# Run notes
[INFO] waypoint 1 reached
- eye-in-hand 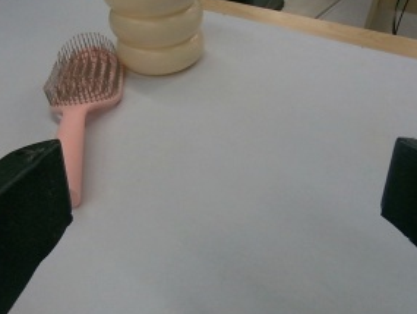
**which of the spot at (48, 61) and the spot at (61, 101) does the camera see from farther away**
spot at (48, 61)

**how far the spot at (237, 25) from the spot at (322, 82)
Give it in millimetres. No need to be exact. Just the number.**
173

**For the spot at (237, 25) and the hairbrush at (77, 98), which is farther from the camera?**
spot at (237, 25)

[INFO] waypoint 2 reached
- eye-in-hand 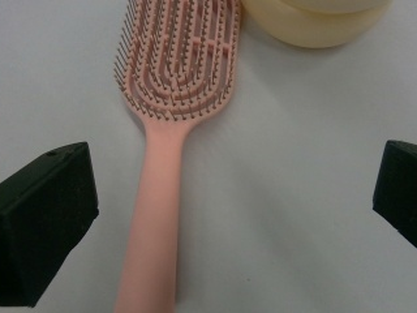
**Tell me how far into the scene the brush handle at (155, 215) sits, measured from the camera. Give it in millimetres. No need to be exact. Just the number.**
148

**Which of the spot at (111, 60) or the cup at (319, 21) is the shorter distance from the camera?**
cup at (319, 21)

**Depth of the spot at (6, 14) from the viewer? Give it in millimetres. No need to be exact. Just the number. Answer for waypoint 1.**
515

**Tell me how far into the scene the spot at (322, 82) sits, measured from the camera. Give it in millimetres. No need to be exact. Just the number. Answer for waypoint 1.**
335

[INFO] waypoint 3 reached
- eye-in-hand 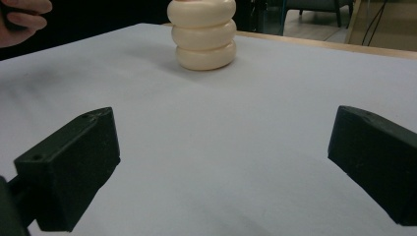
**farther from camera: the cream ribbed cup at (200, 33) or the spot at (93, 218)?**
cream ribbed cup at (200, 33)

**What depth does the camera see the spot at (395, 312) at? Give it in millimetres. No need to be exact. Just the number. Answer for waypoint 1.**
173

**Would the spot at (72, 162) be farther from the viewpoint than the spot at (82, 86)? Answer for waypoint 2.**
no

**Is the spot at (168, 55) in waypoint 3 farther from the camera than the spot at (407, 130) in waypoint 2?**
yes

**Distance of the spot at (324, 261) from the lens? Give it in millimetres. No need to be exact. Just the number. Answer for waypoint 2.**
165

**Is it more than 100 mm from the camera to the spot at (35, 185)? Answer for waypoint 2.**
no

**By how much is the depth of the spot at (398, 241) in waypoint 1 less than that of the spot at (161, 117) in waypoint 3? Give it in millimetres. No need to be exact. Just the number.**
45

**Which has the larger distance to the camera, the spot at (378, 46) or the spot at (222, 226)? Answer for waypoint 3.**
spot at (378, 46)

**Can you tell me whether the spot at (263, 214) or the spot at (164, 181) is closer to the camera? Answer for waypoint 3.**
spot at (263, 214)

